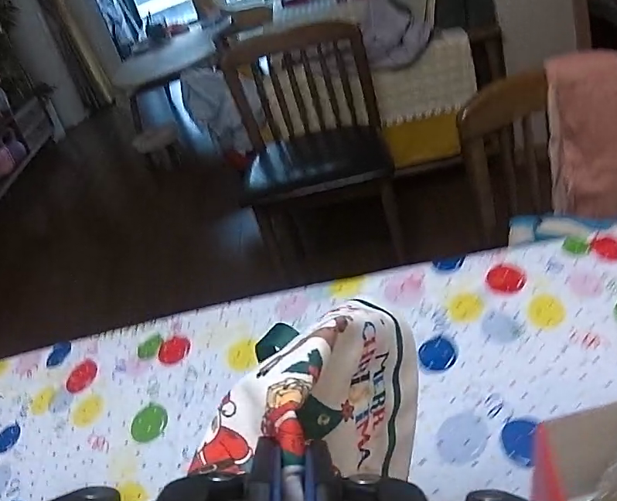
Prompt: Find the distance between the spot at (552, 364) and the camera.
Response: approx. 46.6 centimetres

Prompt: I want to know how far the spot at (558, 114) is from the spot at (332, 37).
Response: approx. 88.6 centimetres

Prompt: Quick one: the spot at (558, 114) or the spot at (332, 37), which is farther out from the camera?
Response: the spot at (332, 37)

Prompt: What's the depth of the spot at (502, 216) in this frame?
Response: approx. 102.5 centimetres

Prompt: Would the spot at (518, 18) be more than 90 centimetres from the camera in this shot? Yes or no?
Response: yes

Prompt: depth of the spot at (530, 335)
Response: approx. 50.0 centimetres

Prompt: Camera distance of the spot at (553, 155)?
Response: approx. 97.8 centimetres

